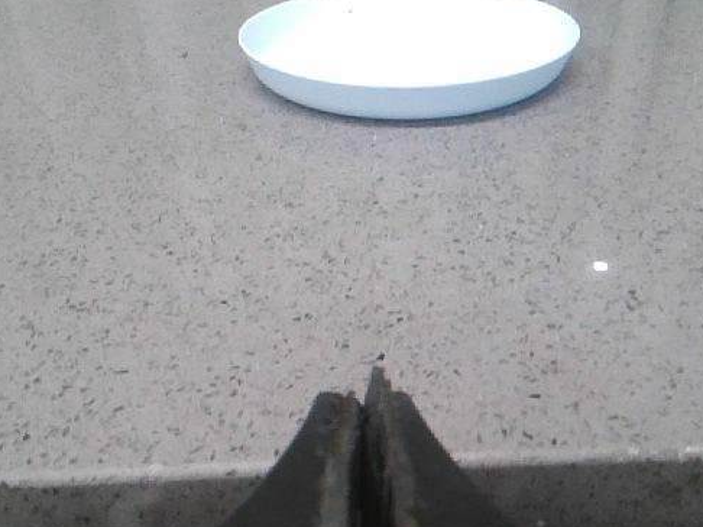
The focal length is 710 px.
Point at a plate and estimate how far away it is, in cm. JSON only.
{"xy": [375, 52], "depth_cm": 43.0}
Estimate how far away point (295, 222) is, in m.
0.27
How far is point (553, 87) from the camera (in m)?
0.37
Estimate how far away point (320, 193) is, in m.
0.28
